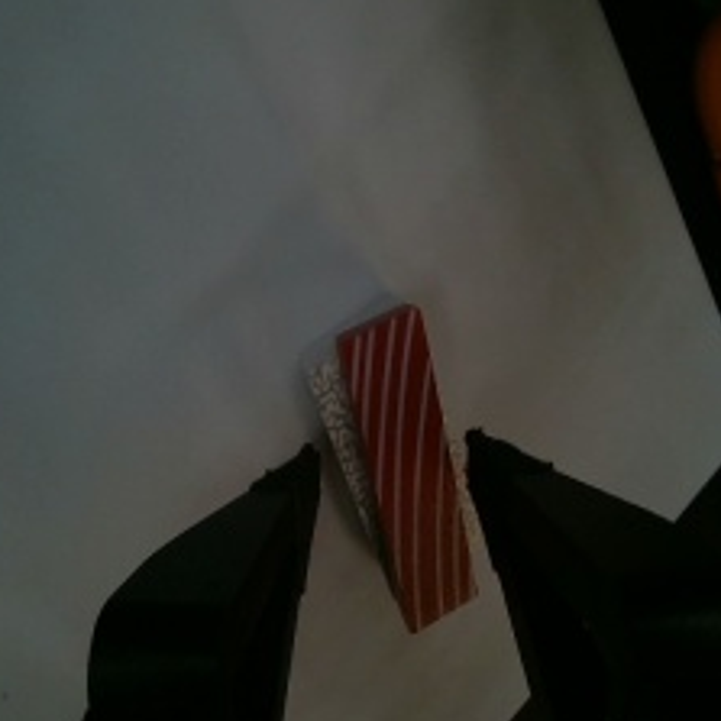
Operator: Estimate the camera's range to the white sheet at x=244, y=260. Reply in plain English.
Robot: The camera is separated from the white sheet at x=244, y=260 by 16.9 centimeters.
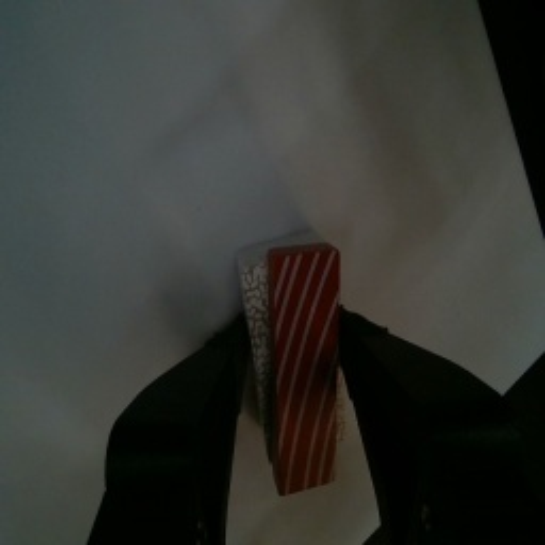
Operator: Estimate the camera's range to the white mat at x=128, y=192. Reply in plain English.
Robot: The camera is separated from the white mat at x=128, y=192 by 13.1 centimeters.
